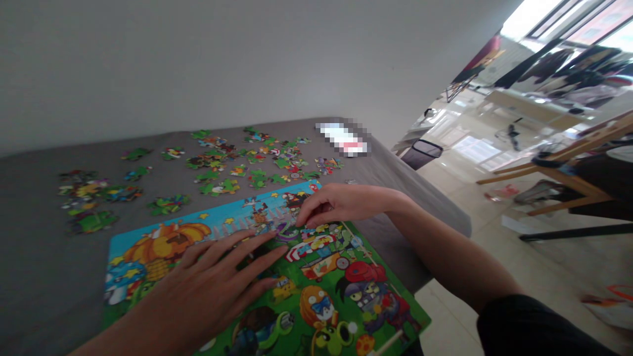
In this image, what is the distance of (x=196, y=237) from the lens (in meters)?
0.21

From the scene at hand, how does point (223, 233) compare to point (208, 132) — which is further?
point (208, 132)

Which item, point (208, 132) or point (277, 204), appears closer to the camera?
point (277, 204)

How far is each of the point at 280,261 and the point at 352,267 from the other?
0.10m

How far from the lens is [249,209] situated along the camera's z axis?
0.25 m

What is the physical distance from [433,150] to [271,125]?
133.3 cm

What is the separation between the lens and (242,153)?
329 millimetres

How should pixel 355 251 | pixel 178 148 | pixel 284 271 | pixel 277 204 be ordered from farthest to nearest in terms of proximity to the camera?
pixel 178 148, pixel 277 204, pixel 355 251, pixel 284 271

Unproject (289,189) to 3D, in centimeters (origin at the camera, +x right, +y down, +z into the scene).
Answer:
(-5.9, 2.6, 29.5)

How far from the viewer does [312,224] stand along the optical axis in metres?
0.22

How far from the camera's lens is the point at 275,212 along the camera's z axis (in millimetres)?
257

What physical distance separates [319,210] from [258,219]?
9.6 cm

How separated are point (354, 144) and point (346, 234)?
10.55 inches

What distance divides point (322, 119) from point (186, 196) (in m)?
0.40

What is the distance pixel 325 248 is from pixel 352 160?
9.78 inches

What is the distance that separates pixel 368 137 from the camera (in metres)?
0.42

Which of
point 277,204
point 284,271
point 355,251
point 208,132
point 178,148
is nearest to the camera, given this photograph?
point 284,271

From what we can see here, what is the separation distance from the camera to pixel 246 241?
0.611ft

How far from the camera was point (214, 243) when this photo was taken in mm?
171

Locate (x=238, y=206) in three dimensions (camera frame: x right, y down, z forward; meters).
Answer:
(-0.132, 0.059, 0.253)

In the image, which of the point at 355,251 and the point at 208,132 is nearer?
the point at 355,251

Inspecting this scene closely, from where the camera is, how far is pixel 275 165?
1.056ft

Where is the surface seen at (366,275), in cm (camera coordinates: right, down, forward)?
(6.2, 17.5, 21.5)
